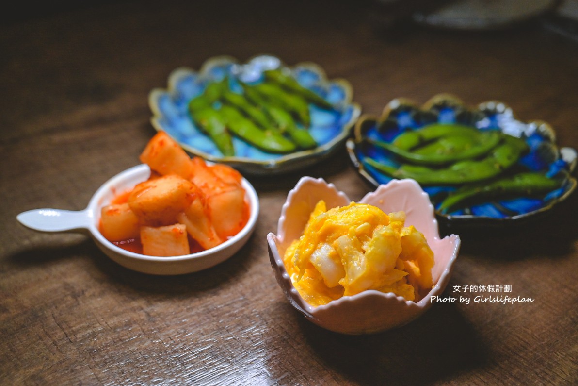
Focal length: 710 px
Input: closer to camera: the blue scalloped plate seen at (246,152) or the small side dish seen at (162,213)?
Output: The small side dish
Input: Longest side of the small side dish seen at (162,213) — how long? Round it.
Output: 13 centimeters
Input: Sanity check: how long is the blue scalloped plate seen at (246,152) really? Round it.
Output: 16 centimeters
